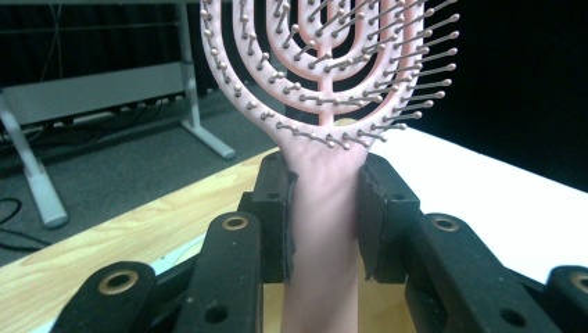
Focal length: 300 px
How much extra depth does the surface at [110, 46] have over the surface at [27, 117]? Measure in m. Format: JSON
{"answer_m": 0.21}
What distance separates the surface at [211, 93] from the camera? Measure in m. Format: JSON
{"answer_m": 2.24}
Which lies at a shorter distance from the camera: the surface at [235, 140] or the surface at [587, 174]? Format: JSON
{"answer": "surface at [587, 174]"}
I want the one farther from the camera, the surface at [161, 257] or the surface at [3, 188]. Format: JSON
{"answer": "surface at [3, 188]"}
How far is the surface at [110, 46] located from the surface at [27, 117]? Measure in m. Format: JSON
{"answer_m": 0.47}
how far between the surface at [161, 257] and the surface at [211, 93]
Measure in m. Format: JSON
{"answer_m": 2.12}
